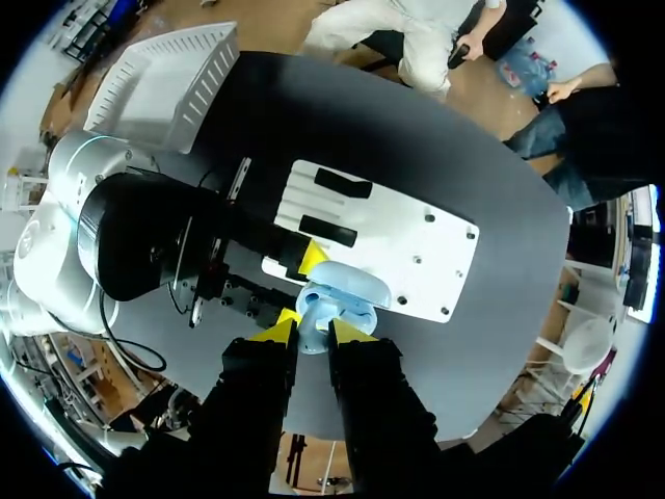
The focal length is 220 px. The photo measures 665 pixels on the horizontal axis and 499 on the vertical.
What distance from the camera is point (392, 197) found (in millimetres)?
278

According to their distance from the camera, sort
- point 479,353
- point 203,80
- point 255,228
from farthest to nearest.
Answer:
point 479,353 → point 203,80 → point 255,228

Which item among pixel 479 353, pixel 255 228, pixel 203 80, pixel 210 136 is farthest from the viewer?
pixel 479 353

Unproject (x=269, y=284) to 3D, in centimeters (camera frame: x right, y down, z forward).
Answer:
(-7.1, 5.8, 29.7)

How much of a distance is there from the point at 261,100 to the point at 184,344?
0.433 meters

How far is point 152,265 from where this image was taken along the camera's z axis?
0.318ft

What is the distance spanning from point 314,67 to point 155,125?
305mm

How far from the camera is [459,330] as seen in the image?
0.300 meters

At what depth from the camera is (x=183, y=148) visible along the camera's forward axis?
0.862ft

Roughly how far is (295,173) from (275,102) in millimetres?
124

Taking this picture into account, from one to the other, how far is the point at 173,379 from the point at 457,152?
0.693 meters

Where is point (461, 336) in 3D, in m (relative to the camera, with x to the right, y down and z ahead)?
(0.246, 0.164, 0.301)

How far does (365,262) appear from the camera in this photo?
286 millimetres

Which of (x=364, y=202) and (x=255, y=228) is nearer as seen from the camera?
(x=255, y=228)

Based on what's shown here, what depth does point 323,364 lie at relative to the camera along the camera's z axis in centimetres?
30.8

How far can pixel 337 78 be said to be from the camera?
272mm

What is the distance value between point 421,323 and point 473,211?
0.195 meters

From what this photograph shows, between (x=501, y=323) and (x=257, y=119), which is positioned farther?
(x=501, y=323)

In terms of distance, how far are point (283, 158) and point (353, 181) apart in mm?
102

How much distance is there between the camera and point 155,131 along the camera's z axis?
28.1 centimetres

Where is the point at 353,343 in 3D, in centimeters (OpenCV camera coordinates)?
(1.4, 4.3, 8.6)

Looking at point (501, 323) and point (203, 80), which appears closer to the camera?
point (203, 80)

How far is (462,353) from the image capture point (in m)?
0.305
